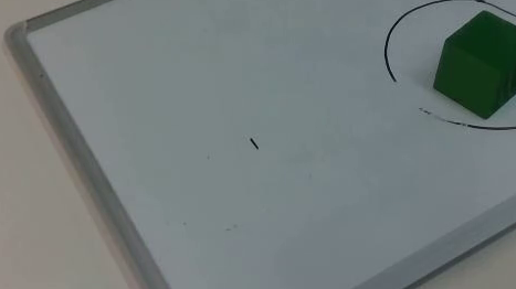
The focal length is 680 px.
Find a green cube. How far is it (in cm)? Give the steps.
Location: (485, 63)
Endpoints: (461, 106), (507, 21)
Span in pixels = sqrt((507 - 461)**2 + (106 - 21)**2) = 97 px
Physical span ~ 6.9 cm
Distance = focal length * physical span / span in pixels = 680 * 6.9 / 97 = 48.4 cm
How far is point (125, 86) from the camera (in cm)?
55.2
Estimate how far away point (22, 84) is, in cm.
56.1
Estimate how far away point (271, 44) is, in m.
0.576
